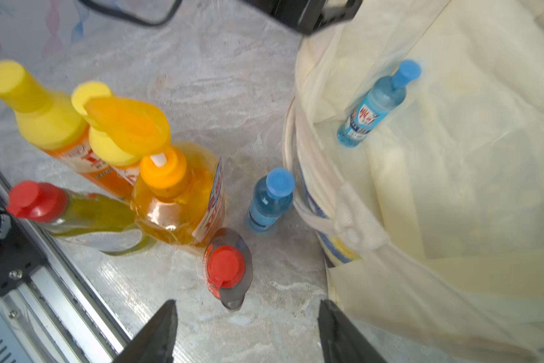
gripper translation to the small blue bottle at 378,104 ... 19.6 cm to the right; 5.1 cm up; 29.8 cm forward
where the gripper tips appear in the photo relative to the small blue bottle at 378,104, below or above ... below
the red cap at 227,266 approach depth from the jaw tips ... 5.8 cm
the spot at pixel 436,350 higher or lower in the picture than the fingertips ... lower
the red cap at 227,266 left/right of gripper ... left
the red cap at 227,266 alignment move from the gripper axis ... 2.1 cm to the left; 3.2 cm down
